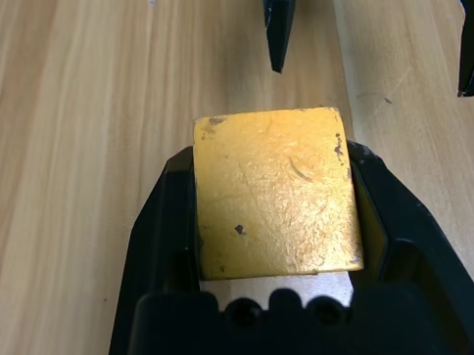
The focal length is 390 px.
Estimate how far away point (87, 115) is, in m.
0.267
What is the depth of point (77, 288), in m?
0.224
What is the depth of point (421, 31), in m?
0.274
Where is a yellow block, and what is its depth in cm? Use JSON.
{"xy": [277, 192], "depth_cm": 10.4}
